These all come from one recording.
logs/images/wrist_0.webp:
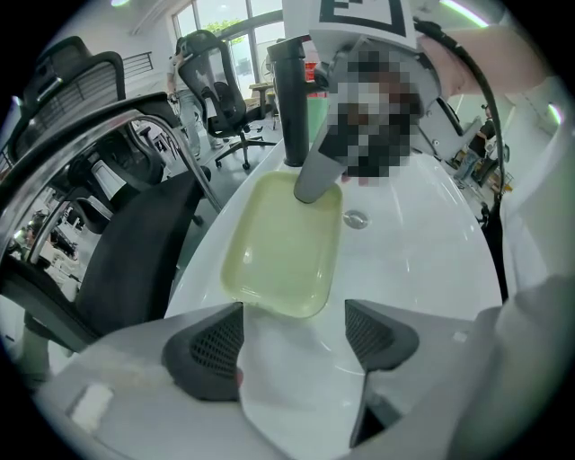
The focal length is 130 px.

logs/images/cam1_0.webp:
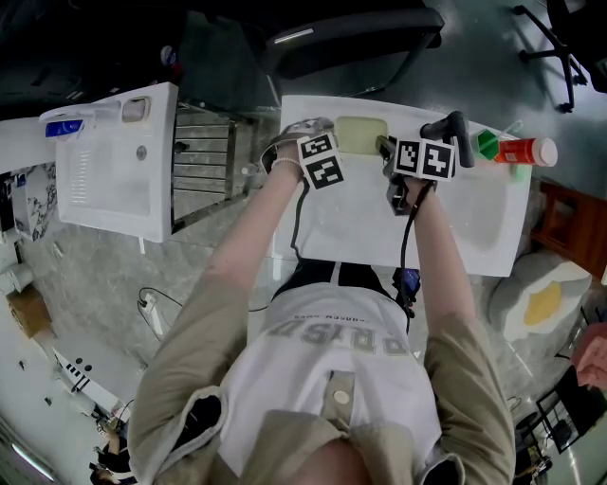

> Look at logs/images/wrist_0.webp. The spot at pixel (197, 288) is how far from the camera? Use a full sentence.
The spot at pixel (197, 288) lies at roughly 98 mm from the camera.
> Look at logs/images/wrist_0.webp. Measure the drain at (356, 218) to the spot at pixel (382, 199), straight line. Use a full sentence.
Between the drain at (356, 218) and the spot at pixel (382, 199), the distance is 96 mm.
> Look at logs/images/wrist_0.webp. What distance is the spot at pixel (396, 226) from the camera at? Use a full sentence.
Measured from the camera, the spot at pixel (396, 226) is 244 mm away.
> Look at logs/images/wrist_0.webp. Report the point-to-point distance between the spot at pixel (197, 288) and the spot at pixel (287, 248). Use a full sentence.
The spot at pixel (197, 288) and the spot at pixel (287, 248) are 86 mm apart.
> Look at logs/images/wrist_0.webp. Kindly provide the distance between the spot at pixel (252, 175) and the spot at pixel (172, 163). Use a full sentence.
The distance from the spot at pixel (252, 175) to the spot at pixel (172, 163) is 2427 mm.
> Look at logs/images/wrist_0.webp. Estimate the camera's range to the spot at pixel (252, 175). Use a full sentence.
The camera sees the spot at pixel (252, 175) at a depth of 182 mm.
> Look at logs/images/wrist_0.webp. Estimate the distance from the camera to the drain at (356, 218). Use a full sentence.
The estimated depth of the drain at (356, 218) from the camera is 274 mm.
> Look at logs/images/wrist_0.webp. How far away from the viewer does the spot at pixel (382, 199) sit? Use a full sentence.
The z-distance from the camera to the spot at pixel (382, 199) is 289 mm.
